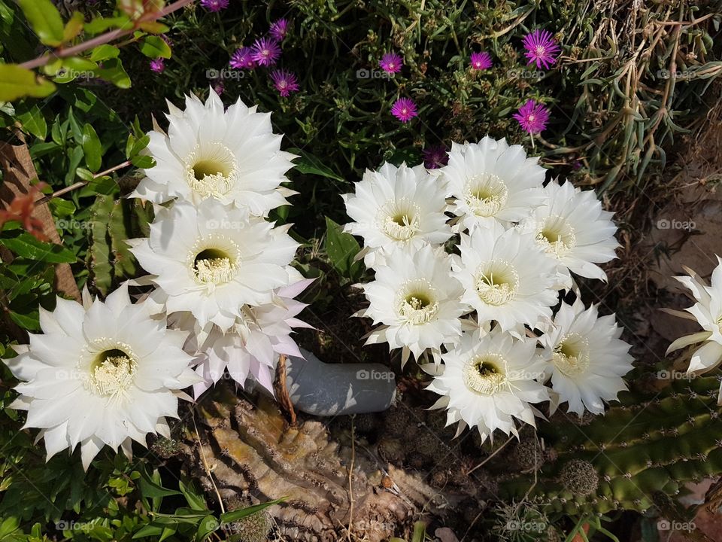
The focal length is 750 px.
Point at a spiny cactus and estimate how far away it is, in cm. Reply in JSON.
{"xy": [113, 241], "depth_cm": 57.9}
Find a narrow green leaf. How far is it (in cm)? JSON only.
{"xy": [247, 511], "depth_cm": 59.6}
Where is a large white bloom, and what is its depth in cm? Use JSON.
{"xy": [214, 260], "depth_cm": 53.6}
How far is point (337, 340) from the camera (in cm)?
72.4
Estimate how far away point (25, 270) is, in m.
0.574
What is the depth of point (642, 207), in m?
0.769
